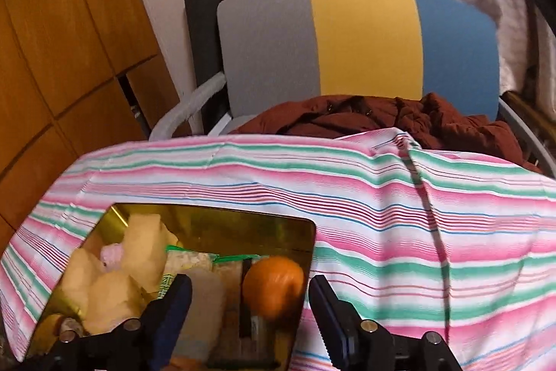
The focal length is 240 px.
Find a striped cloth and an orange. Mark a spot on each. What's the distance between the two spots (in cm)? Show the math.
Striped cloth: at (404, 216), depth ~ 22.1 cm
Orange: at (274, 289), depth ~ 15.2 cm
Offset in the image plane ~ 16.3 cm
Depth offset = 22.1 - 15.2 = 6.9 cm
Distance = sqrt(offset in the image plane**2 + depth offset**2) = sqrt(16.3**2 + 6.9**2) = 17.7 cm
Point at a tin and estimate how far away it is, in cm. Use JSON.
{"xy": [212, 213], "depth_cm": 22.8}
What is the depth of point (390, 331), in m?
0.155
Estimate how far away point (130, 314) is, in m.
0.174
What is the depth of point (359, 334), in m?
0.072
